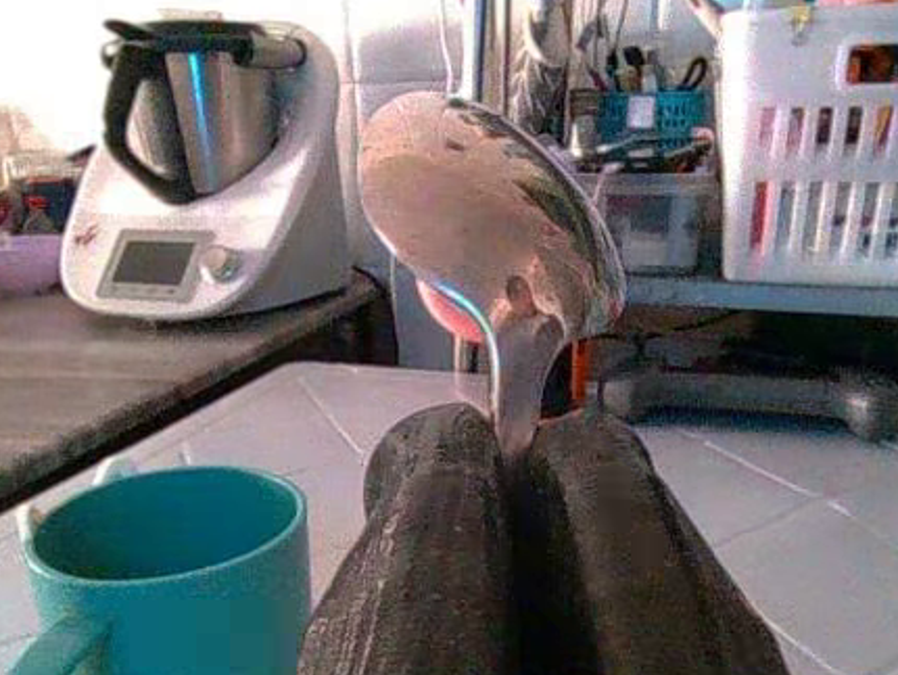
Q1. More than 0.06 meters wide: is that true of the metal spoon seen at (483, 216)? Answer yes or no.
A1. no

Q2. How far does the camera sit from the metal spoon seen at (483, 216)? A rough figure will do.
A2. 0.12 meters

